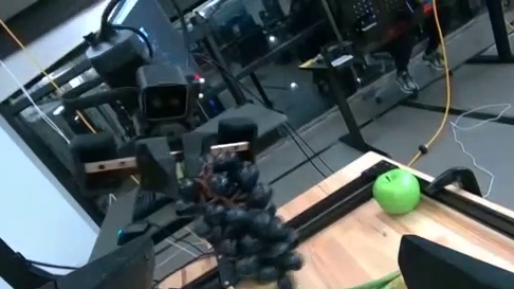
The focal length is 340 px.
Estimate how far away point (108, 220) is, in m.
1.33
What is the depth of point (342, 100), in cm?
272.4
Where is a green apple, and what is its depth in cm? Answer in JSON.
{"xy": [397, 194], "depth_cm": 61.1}
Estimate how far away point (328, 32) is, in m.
3.60
